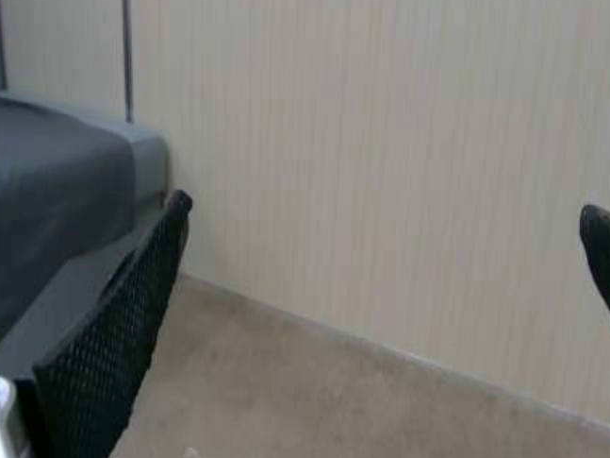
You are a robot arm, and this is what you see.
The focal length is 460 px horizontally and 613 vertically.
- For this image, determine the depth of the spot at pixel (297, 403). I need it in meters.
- Its depth is about 0.874 m.
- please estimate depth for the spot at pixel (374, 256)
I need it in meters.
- 1.003 m.
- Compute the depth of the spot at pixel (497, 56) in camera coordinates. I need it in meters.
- About 0.822 m.
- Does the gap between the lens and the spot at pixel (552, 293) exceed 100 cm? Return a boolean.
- false
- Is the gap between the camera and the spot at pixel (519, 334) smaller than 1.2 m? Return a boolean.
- true
